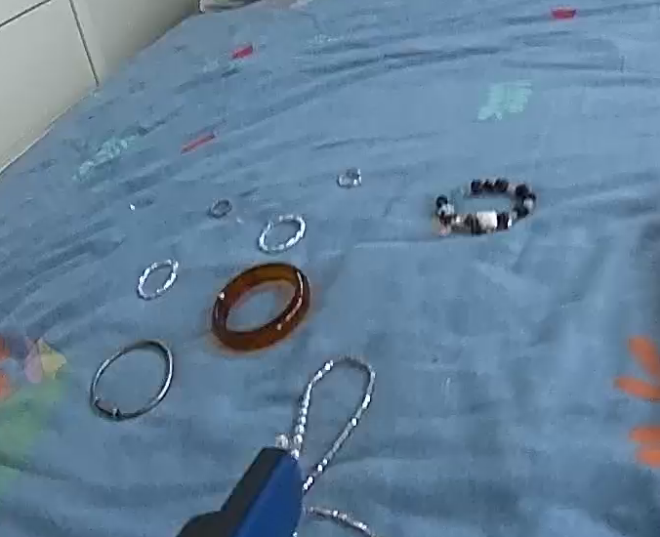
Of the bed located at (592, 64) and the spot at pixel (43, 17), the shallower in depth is the bed located at (592, 64).
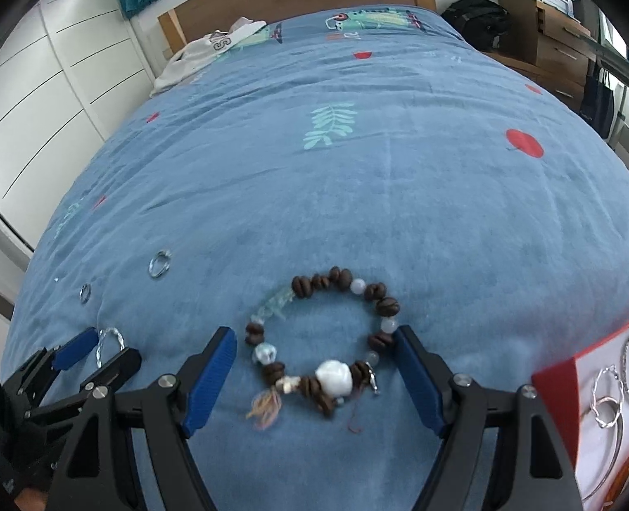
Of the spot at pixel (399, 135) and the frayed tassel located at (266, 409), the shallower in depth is the frayed tassel located at (266, 409).
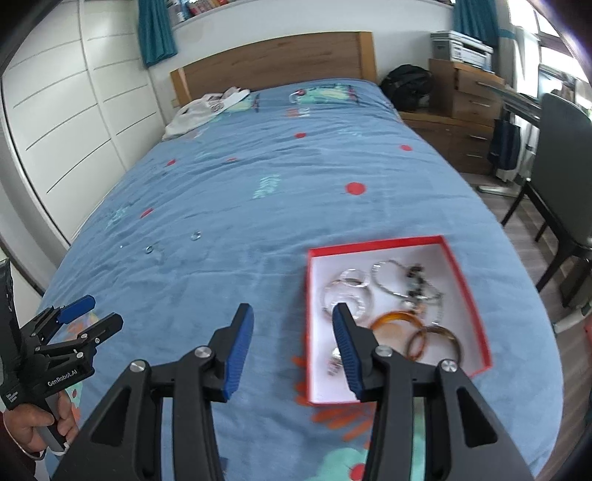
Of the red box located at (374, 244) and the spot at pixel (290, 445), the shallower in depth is the spot at pixel (290, 445).
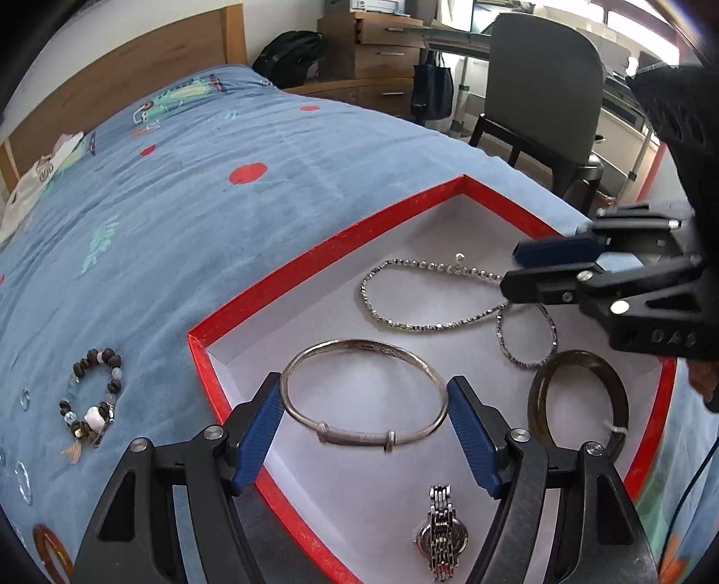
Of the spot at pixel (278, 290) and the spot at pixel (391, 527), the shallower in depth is the spot at pixel (391, 527).
